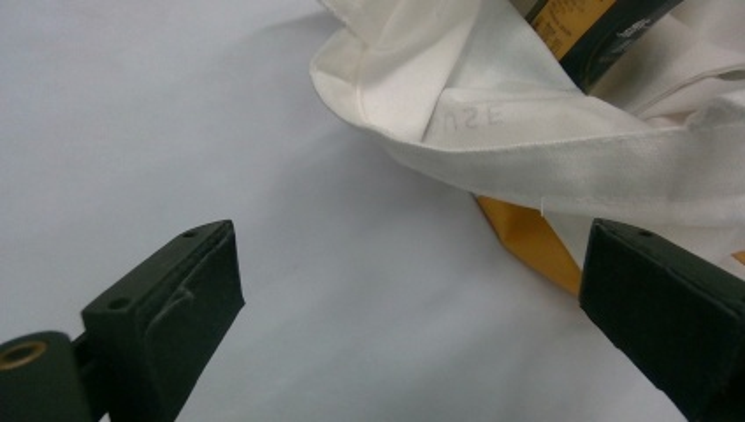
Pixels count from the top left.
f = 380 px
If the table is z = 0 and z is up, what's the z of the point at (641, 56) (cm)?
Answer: about 5.2 centimeters
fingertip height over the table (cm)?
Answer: about 7.8 centimeters
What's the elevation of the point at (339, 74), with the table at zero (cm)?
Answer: about 5.2 centimeters
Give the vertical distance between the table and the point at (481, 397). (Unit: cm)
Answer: about 0.0 centimeters
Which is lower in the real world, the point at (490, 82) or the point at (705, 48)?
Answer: the point at (490, 82)
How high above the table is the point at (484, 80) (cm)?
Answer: about 4.1 centimeters
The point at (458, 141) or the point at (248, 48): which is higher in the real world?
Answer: the point at (458, 141)
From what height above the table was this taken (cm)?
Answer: about 18.1 centimeters
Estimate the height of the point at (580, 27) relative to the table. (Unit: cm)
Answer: about 7.0 centimeters
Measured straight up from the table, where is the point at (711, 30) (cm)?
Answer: about 6.0 centimeters
